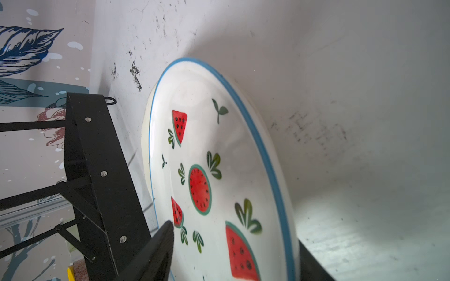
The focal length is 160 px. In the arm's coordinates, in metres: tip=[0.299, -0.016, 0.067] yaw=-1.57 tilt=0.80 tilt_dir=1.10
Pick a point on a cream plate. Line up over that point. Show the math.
Cream plate: at (216, 183)
Going straight down, the gripper lands at: (264, 195)
Error right in the picture ≈ -0.038 m
Error up in the picture ≈ 0.005 m
Picture right, in the arm's axes = (cos(yaw), sin(yaw)) = (cos(-1.57), sin(-1.57)) = (0.001, -1.000)
Picture up, in the arm's axes = (-sin(yaw), cos(yaw)) = (1.000, 0.001)
Move = error right × picture right + error up × picture up = -0.038 × (0.001, -1.000) + 0.005 × (1.000, 0.001) = (0.005, 0.038) m
Target = tip + move = (0.299, -0.016) + (0.005, 0.038) = (0.304, 0.022) m
Length of the move = √(0.005² + 0.038²) = 0.038 m
Lined up before moving (within 0.02 m)? 0.038 ≥ 0.02, so no
